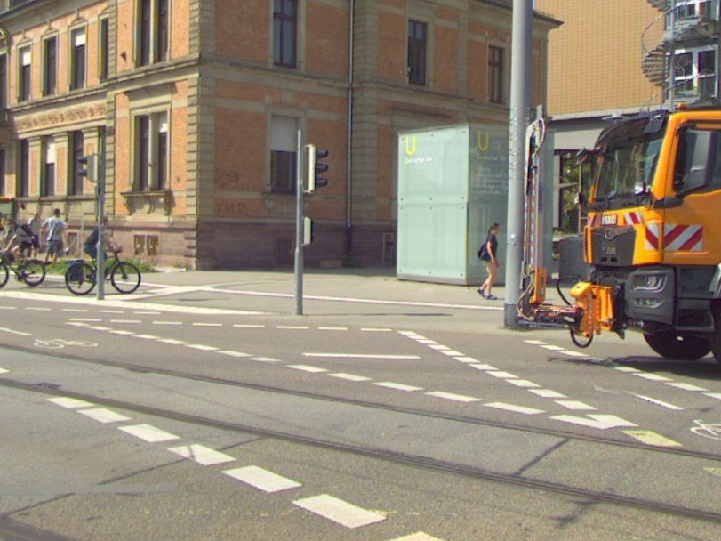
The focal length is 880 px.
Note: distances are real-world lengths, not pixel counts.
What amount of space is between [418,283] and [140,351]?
13.6 m

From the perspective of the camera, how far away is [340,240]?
106ft

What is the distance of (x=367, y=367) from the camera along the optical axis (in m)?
9.90

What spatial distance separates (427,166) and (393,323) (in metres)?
10.0

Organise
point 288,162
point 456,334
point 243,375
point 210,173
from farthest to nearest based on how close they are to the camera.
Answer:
point 288,162 → point 210,173 → point 456,334 → point 243,375

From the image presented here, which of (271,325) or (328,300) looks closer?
(271,325)

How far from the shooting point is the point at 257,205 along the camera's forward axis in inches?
1169

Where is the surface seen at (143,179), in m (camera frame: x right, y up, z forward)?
(-7.78, 3.15, 30.87)

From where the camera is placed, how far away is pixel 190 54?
91.9ft

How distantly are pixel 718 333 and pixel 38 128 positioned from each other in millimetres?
33330

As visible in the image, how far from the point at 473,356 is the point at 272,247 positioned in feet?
63.1

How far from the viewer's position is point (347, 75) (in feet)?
106

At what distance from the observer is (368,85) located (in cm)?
3218

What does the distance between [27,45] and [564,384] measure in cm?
3620

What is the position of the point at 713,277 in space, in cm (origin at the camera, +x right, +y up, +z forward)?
(399, -6, 1065)

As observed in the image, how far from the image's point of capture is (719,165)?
12294 mm

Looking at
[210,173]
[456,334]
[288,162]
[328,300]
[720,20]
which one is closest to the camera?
[456,334]

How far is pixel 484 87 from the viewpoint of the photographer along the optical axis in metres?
38.5

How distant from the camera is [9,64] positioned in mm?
39757

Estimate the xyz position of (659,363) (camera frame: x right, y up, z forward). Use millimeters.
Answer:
(3640, -1096, 11440)

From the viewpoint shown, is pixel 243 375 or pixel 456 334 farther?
pixel 456 334

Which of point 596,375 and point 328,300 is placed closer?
point 596,375

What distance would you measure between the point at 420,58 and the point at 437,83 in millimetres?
1187
